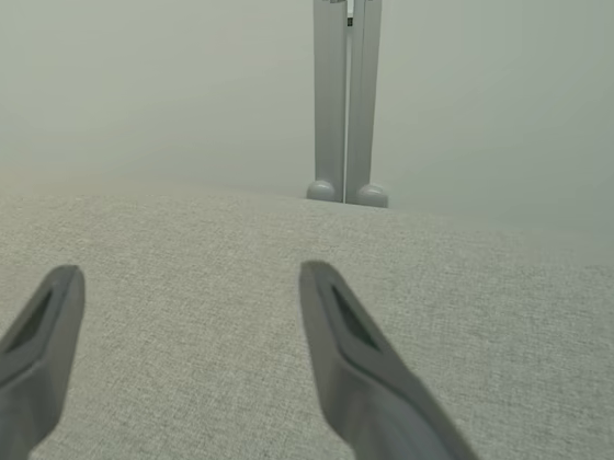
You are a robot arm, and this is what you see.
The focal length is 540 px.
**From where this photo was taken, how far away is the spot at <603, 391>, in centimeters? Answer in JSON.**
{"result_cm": 27.1}

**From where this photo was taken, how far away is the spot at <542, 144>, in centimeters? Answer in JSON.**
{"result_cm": 66.6}

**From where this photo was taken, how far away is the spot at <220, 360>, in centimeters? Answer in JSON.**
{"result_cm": 27.5}

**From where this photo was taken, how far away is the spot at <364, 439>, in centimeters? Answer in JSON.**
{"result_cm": 8.2}

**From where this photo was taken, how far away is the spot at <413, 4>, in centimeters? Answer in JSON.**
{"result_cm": 63.3}

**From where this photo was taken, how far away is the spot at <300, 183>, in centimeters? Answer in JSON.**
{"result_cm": 78.1}

